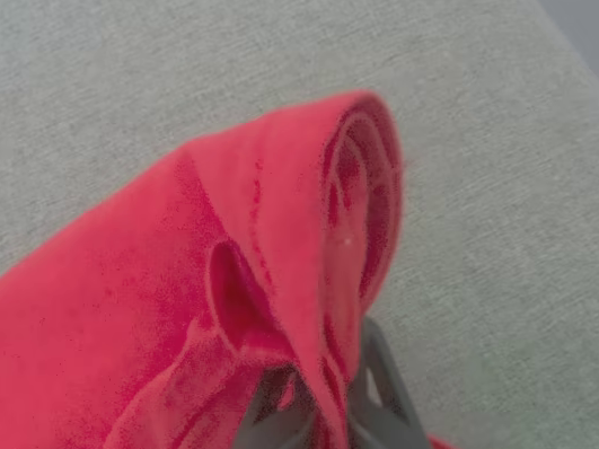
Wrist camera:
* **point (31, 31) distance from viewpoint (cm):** 27.9
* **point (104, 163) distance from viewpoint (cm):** 24.6
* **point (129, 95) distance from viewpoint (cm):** 25.7
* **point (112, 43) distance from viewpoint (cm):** 26.6
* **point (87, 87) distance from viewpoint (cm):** 26.3
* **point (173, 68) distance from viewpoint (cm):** 25.6
